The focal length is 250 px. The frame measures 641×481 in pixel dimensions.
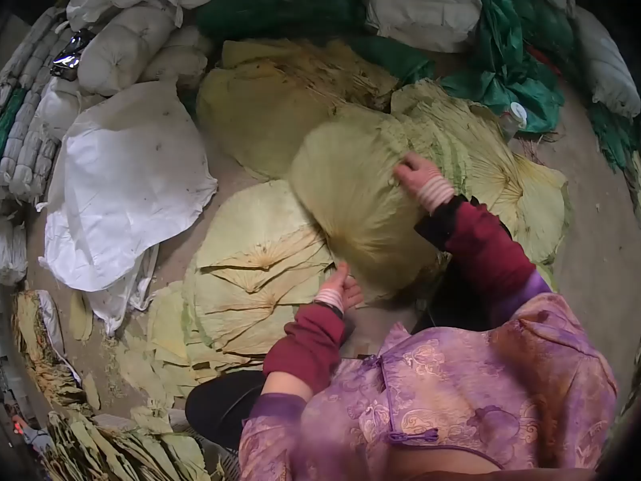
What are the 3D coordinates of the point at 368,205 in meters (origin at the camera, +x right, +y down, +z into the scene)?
(0.102, -0.073, 0.512)

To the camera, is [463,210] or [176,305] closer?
[463,210]

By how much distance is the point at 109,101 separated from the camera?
67.5 centimetres

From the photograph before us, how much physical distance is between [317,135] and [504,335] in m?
0.555

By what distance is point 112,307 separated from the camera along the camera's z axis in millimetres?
768

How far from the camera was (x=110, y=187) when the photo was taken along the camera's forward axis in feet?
2.396

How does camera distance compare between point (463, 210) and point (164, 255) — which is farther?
point (164, 255)

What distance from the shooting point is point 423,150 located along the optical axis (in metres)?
0.491

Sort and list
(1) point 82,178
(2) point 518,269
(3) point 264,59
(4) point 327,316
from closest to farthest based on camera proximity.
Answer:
(2) point 518,269 < (4) point 327,316 < (3) point 264,59 < (1) point 82,178

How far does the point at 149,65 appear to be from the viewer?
26.24 inches

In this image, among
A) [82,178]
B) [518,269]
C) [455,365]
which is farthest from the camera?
[82,178]

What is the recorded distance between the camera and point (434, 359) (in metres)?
0.216

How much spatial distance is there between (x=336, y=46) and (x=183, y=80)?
27.01 inches

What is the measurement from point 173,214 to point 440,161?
32.73 inches

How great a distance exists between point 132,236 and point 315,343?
2.771 feet

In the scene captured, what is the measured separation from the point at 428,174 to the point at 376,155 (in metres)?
0.120

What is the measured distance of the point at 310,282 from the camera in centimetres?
65.7

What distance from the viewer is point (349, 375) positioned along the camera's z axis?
0.266 metres

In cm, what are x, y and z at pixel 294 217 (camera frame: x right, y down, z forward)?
(-7.8, -6.9, 73.2)

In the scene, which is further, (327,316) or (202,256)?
(202,256)

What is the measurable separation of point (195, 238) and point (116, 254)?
380 millimetres

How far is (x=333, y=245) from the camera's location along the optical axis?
69.3 centimetres

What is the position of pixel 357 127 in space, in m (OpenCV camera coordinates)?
(0.077, -0.230, 0.463)
